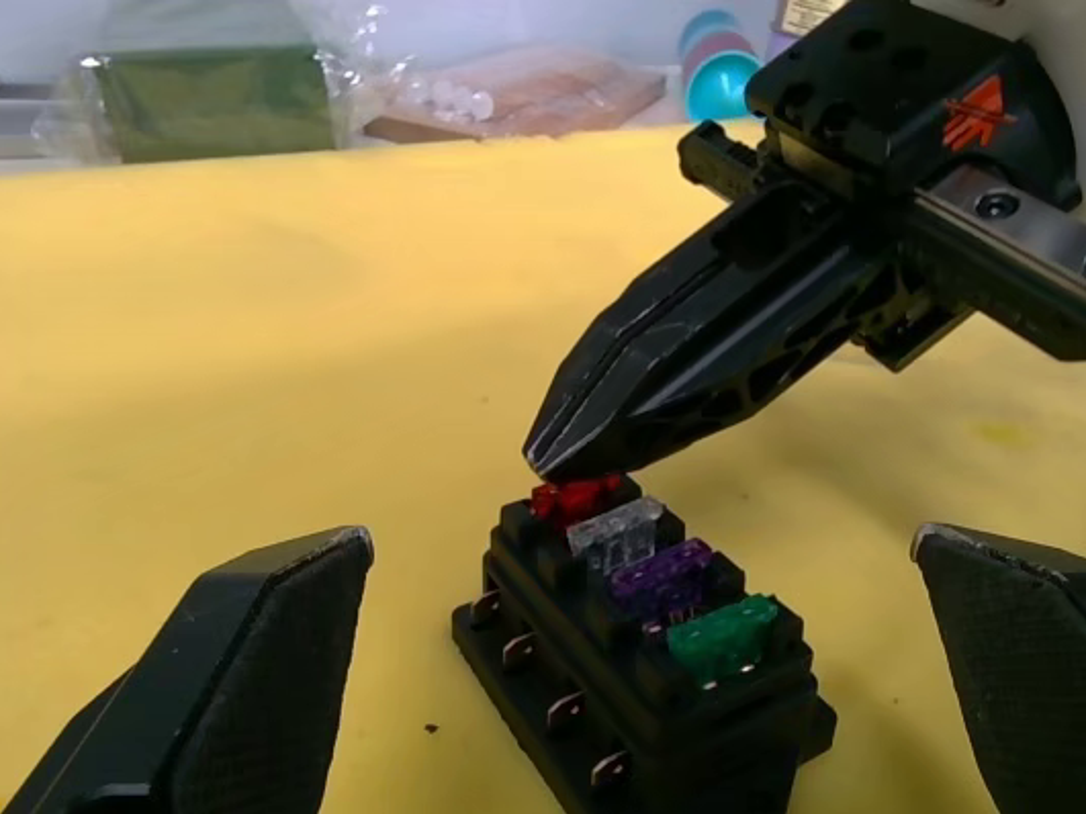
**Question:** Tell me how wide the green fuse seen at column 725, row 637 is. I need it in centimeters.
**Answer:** About 1.1 centimeters.

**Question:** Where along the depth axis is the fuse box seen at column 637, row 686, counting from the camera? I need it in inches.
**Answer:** It's 5.2 inches away.

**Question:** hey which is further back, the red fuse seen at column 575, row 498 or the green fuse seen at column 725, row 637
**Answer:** The red fuse is the farther one.

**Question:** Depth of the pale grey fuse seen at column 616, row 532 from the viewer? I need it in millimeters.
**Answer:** Close to 149 millimeters.

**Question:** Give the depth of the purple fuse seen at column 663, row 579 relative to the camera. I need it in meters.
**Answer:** Approximately 0.141 meters.

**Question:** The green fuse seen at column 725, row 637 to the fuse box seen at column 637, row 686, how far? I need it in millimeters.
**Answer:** Looks like 17 millimeters.

